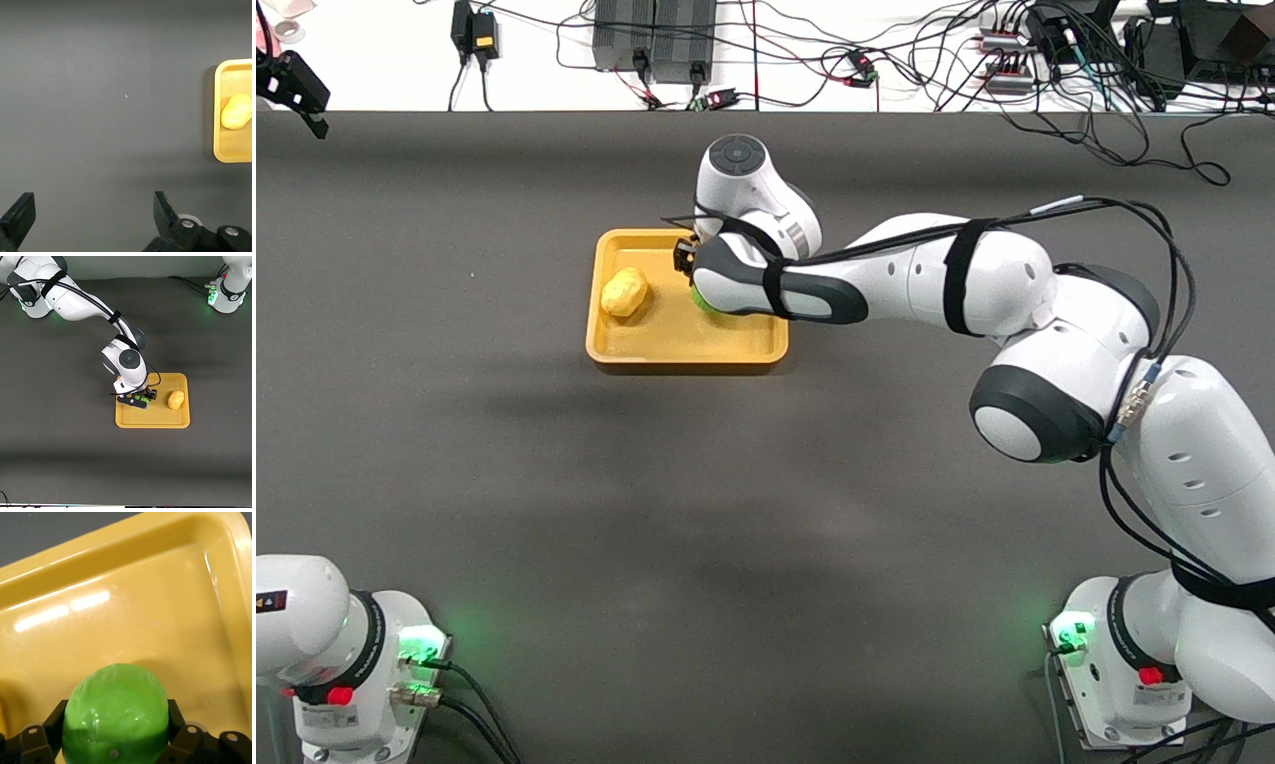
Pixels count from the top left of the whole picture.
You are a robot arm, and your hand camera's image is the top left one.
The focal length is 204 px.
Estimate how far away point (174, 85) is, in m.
0.543
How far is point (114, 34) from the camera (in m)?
0.535
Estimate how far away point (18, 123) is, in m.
0.579
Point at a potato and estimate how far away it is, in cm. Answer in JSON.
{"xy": [238, 111], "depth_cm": 49.9}
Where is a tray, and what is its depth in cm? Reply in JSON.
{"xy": [218, 152], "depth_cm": 53.3}
